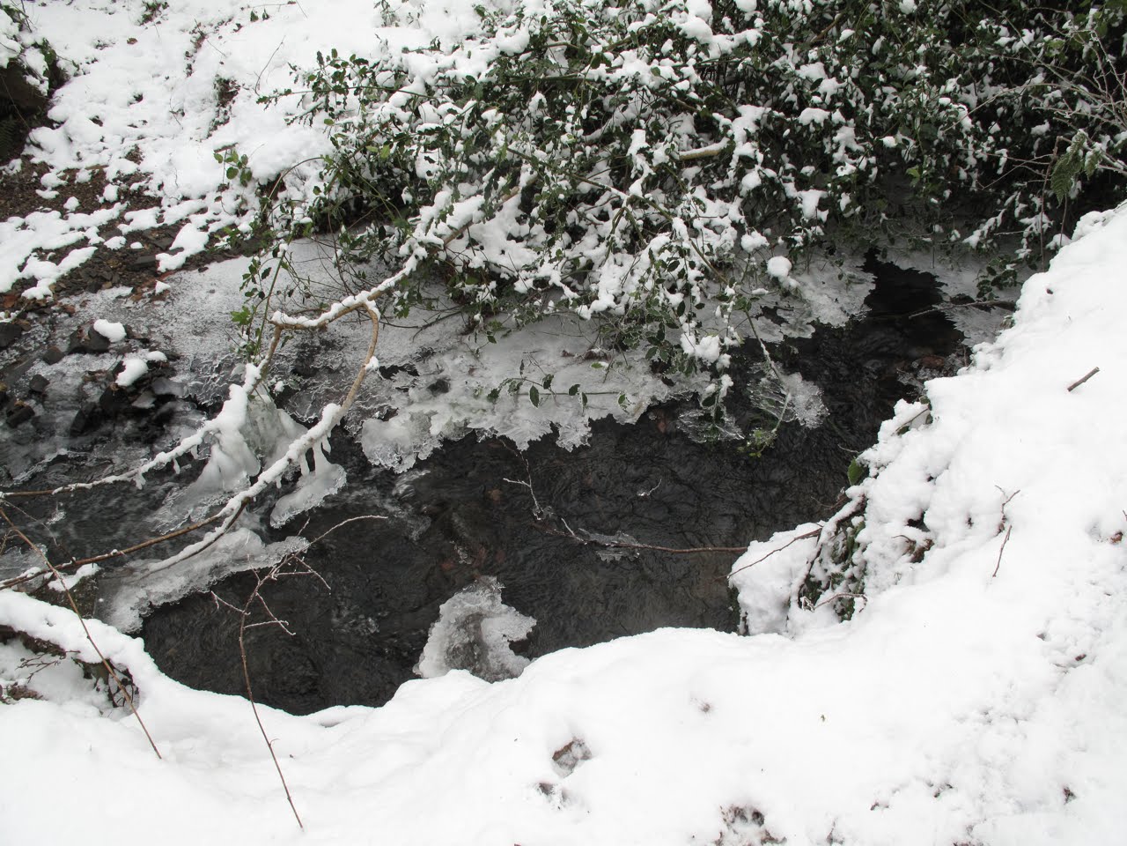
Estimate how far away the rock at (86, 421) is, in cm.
403.1
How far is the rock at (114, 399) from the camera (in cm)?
409.4
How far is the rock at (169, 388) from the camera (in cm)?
419.1
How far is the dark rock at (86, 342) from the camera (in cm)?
437.1
